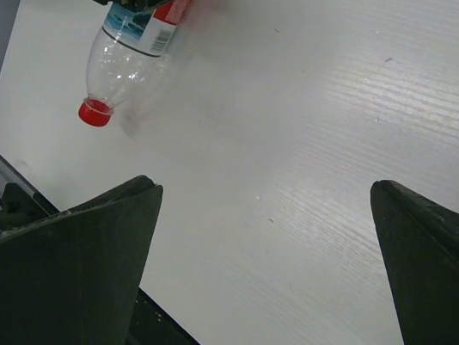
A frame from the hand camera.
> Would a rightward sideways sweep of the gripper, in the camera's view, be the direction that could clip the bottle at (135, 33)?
no
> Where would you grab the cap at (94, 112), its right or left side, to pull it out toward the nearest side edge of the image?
left
